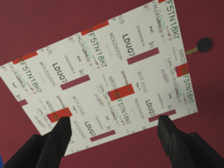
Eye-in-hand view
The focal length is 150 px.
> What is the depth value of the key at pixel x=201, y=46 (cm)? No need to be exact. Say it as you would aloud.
twenty-four centimetres
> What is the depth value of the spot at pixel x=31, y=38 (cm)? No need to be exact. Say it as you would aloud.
twenty-four centimetres
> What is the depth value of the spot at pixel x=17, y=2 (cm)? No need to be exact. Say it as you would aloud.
twenty-two centimetres
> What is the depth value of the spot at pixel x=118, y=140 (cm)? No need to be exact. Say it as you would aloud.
thirty-one centimetres
